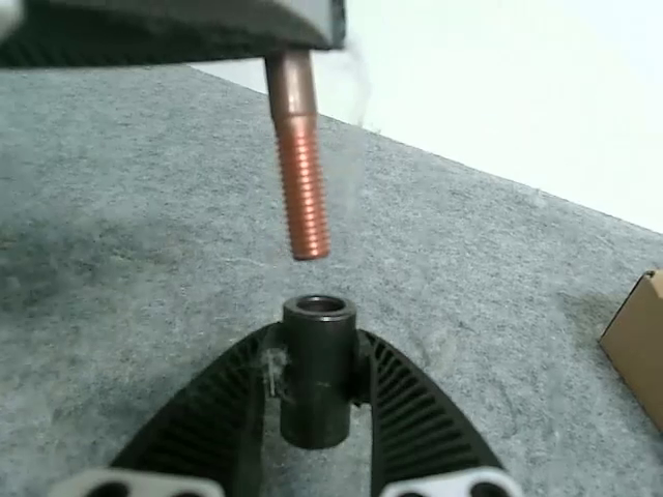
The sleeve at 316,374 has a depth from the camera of 106 millimetres.
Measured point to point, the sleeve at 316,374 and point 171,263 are 163 millimetres apart.
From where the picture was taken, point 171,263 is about 245 millimetres away.
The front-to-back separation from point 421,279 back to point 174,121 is 115 millimetres.
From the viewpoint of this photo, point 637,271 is 324 millimetres away.
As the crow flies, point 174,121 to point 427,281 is 255 millimetres.
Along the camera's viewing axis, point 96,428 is 167 millimetres out.
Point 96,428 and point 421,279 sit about 178 millimetres from each other.
